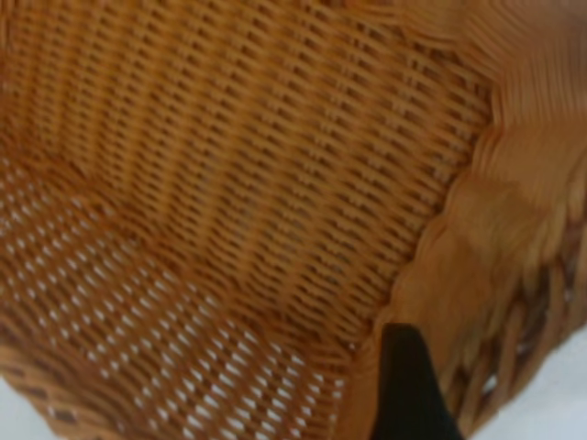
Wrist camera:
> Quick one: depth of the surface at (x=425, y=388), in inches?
Depth: 3.8 inches.
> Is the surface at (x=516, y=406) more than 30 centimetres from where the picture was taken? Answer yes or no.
no
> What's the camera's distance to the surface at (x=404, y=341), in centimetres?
Its depth is about 11.4 centimetres.
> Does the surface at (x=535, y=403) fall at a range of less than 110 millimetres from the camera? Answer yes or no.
no
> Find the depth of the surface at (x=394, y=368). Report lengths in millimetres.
Estimated at 104 millimetres.
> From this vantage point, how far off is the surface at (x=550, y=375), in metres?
About 0.206 metres from the camera.
